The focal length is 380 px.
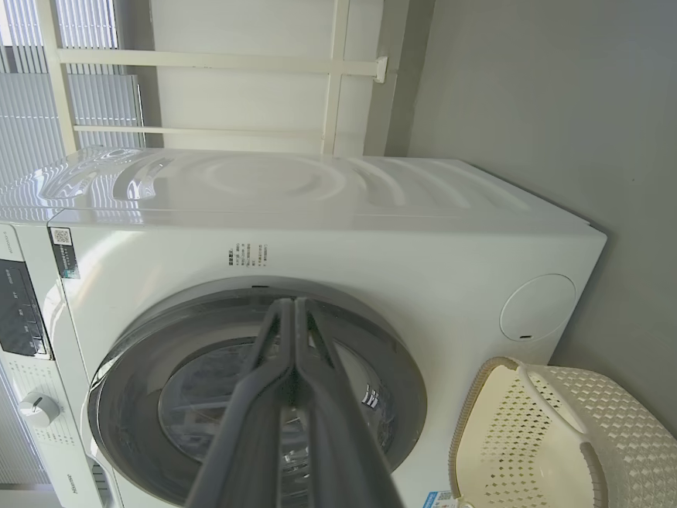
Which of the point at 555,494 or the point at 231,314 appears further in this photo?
the point at 555,494

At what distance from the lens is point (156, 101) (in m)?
1.040

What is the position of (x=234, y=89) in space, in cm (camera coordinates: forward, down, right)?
(106.8, -48.1, -30.3)

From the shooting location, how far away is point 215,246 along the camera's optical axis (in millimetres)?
414

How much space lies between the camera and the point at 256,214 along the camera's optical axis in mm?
444

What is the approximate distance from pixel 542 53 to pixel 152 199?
0.645m

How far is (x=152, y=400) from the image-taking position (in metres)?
0.494

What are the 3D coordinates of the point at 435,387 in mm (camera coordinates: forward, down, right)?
(593, 198, 142)

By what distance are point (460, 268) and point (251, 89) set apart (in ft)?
2.858

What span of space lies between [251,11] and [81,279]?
0.923m

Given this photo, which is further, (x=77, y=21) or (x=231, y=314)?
(x=77, y=21)

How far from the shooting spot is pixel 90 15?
35.93 inches

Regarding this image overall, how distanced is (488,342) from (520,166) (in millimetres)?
320

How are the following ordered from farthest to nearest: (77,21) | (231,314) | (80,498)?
(77,21)
(80,498)
(231,314)

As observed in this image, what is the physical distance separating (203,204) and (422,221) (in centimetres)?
26.8

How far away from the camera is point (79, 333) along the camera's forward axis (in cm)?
43.3

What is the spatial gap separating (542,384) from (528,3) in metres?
0.618

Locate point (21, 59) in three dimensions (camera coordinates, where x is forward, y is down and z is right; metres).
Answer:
(0.957, -0.573, -0.922)

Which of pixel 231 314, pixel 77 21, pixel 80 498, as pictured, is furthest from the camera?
pixel 77 21

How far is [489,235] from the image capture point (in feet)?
1.558

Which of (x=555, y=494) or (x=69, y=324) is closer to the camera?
(x=69, y=324)

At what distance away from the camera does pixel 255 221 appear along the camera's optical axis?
42.7cm

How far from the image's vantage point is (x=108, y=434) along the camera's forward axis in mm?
449
